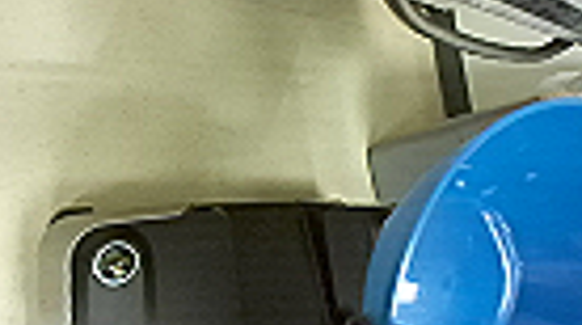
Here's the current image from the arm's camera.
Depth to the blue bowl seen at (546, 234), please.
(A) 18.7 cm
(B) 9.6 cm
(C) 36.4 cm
A
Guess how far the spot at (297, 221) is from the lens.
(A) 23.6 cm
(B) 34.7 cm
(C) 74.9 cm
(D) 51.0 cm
C
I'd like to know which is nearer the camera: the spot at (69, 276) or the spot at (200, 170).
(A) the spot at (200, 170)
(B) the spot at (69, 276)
B
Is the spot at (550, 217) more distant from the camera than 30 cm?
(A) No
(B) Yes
A
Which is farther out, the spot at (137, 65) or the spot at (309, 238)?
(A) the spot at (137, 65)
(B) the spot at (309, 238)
A
